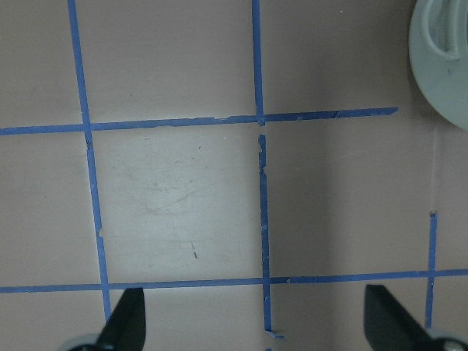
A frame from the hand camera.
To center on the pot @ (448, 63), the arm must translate right.
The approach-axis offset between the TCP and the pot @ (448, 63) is 8.8 inches.
